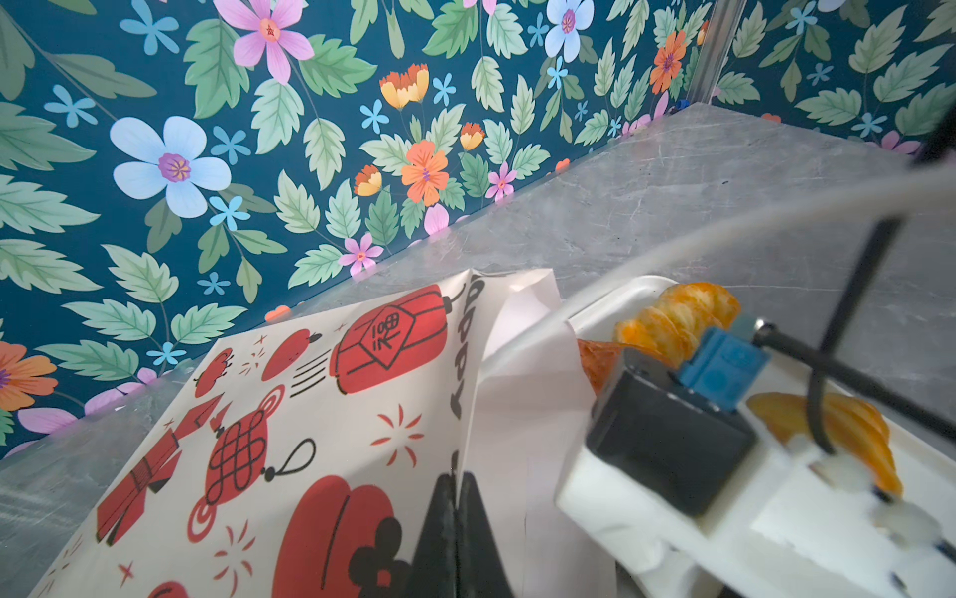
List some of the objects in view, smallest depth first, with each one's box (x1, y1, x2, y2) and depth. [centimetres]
1. white tray: [556, 276, 956, 598], 7.9 cm
2. white red paper bag: [31, 271, 552, 598], 13.6 cm
3. golden brown croissant: [614, 283, 740, 368], 27.8 cm

